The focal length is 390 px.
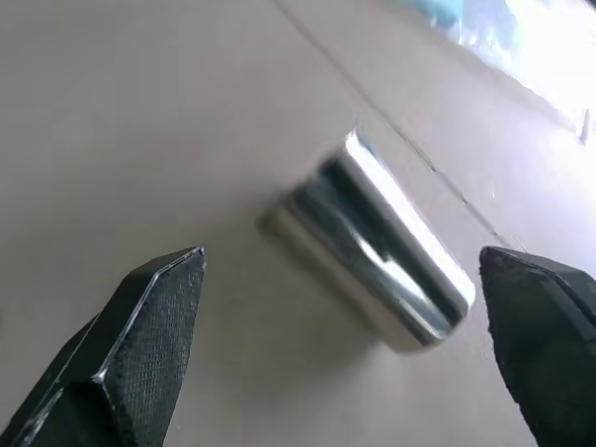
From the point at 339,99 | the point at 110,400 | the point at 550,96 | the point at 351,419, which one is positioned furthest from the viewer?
the point at 550,96

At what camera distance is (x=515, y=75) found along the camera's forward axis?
13.00 inches

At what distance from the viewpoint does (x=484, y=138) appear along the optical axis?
0.916 ft

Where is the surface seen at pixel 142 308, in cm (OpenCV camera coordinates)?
(-2.7, 1.5, 6.8)

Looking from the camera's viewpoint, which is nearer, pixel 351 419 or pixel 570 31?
pixel 351 419

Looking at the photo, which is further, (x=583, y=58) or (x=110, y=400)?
(x=583, y=58)

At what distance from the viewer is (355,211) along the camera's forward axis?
0.465 ft

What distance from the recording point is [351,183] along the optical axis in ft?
0.463

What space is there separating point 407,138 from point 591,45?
329mm

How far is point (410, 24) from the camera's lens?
0.304 m

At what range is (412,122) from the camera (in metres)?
0.255

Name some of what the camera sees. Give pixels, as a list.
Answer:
- metal cup (383, 254)

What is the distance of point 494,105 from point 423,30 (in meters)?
0.082

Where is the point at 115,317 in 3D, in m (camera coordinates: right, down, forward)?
(-0.030, 0.016, 0.065)

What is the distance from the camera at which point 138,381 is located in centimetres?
6.5

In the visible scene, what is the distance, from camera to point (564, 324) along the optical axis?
0.215 ft

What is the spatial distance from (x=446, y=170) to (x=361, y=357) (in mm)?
143

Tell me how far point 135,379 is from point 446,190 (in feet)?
0.706
